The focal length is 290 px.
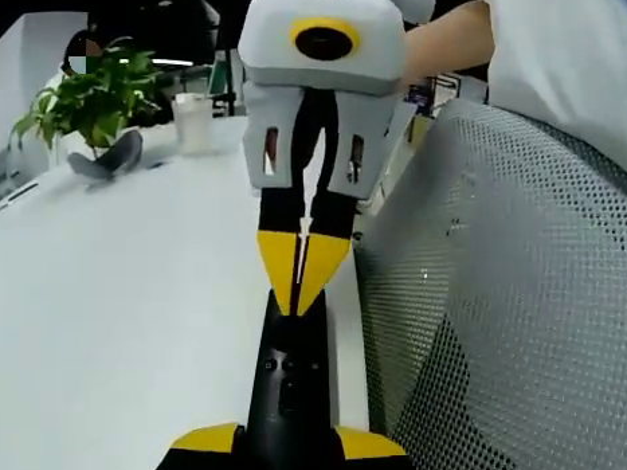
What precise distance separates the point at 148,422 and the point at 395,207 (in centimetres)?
23.7

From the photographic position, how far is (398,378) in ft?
0.544

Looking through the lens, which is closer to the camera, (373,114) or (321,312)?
(373,114)

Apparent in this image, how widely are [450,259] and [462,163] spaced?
2.89 inches

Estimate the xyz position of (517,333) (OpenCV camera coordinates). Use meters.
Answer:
(0.109, 0.045, 0.115)

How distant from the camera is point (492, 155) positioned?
162 mm

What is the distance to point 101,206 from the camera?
355 mm

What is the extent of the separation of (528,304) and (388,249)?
4.85 inches

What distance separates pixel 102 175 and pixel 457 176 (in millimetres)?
557

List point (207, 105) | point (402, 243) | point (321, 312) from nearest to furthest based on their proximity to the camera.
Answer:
point (321, 312)
point (402, 243)
point (207, 105)

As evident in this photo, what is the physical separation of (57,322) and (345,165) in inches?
9.73

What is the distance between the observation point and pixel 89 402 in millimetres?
105

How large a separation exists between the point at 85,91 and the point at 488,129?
64.3 centimetres

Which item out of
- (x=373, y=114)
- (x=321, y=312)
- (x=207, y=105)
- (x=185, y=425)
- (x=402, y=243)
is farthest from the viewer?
(x=207, y=105)

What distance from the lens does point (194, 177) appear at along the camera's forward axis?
444 millimetres

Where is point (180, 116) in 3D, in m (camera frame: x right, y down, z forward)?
(-0.256, -0.251, 0.491)

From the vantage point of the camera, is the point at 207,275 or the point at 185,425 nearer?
the point at 185,425

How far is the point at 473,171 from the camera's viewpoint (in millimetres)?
174

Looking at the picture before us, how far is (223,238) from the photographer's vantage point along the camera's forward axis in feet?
0.884

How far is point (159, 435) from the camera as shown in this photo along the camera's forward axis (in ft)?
0.327

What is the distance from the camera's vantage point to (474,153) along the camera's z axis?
17.6 cm

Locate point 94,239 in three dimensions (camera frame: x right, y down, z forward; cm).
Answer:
(-25.9, -0.7, 26.6)

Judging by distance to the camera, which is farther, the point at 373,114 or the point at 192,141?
the point at 192,141
